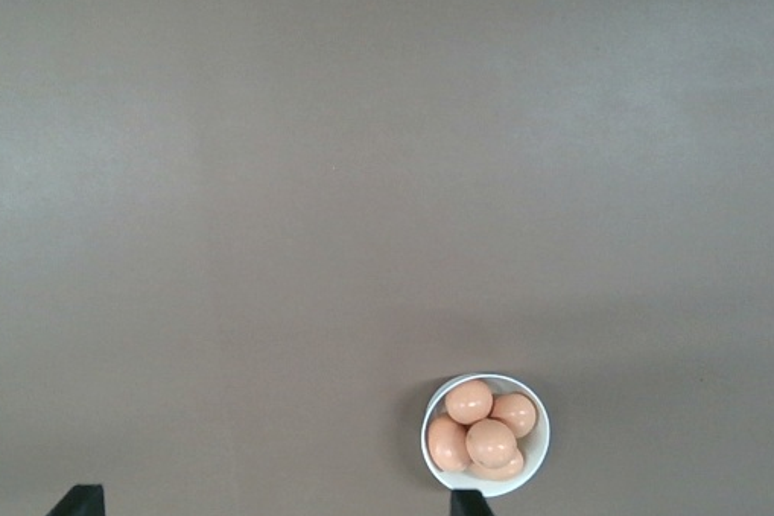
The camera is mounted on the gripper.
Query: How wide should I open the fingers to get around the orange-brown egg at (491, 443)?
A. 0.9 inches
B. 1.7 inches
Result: B
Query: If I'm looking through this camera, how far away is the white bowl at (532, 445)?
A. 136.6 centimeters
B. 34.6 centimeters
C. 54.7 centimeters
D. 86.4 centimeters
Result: C
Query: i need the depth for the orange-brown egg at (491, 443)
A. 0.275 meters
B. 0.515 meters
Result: B
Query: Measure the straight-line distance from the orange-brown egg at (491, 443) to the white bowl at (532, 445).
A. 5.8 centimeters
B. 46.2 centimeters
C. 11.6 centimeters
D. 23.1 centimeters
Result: A
